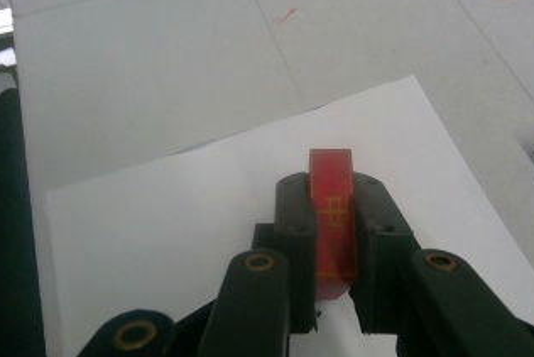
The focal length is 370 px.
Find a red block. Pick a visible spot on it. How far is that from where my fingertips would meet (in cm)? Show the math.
Where the fingertips would meet: pixel (322, 205), depth ≈ 11.2 cm
Red block: pixel (330, 161), depth ≈ 9.9 cm
Forward = object depth − fingertip depth = 9.9 − 11.2 = -1.3 cm
Right of the fingertips ≈ 0.1 cm
Down from the fingertips ≈ -1.3 cm
Straight-line distance = √(forward² + right² + down²) = √((-1.3)² + 0.1² + (-1.3)²) = 1.8 cm
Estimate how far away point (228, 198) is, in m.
0.132
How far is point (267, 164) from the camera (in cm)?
13.7
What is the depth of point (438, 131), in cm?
14.5
